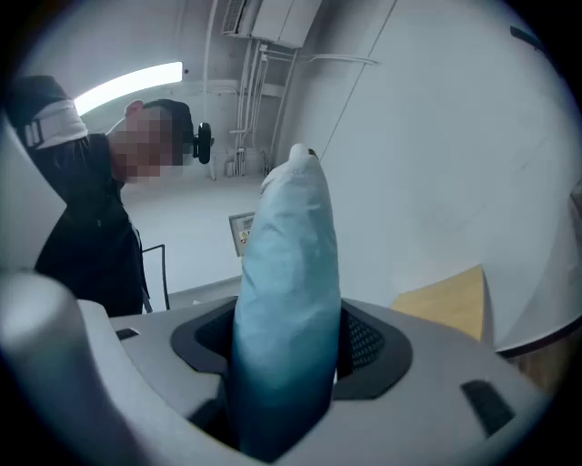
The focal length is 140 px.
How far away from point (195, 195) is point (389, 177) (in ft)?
7.095

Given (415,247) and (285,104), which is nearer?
(415,247)

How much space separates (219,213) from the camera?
5.234ft

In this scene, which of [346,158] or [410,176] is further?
[346,158]

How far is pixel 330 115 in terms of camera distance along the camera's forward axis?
99.5 cm

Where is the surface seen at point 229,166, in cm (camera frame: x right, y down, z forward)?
(-91.8, -96.2, 184.4)

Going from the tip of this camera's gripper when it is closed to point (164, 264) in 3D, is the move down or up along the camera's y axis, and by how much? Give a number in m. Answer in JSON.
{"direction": "down", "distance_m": 0.187}

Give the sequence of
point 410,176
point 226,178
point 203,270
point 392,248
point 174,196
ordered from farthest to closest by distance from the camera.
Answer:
point 226,178 → point 174,196 → point 203,270 → point 392,248 → point 410,176

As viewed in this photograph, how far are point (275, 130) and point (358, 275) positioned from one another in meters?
2.019

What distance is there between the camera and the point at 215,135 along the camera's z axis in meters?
1.451

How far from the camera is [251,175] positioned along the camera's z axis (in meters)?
2.111

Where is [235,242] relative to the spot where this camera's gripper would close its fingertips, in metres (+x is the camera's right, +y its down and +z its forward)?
(-0.624, 0.084, 1.401)

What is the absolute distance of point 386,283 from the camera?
91.8 cm

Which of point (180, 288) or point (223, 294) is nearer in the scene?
point (180, 288)

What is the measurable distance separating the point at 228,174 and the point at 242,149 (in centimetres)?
44.3

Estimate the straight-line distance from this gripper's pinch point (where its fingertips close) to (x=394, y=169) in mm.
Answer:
988

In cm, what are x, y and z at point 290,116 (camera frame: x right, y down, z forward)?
(-0.7, -144.0, 145.3)

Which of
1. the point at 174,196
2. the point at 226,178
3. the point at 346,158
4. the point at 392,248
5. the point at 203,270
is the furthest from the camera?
the point at 226,178

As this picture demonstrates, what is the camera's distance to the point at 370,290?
42.22 inches

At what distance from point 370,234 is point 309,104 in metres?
1.449

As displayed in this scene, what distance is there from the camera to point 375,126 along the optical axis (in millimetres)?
714

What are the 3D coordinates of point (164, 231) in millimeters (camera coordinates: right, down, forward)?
(-1488, 13, 1274)

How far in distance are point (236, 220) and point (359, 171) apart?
143.6cm

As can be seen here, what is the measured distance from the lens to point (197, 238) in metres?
1.353

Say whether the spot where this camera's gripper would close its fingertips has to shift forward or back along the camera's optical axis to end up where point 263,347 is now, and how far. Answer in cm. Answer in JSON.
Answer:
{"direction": "back", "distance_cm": 4.9}

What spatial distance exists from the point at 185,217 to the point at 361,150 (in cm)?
196.2

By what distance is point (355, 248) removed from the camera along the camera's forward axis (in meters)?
1.166
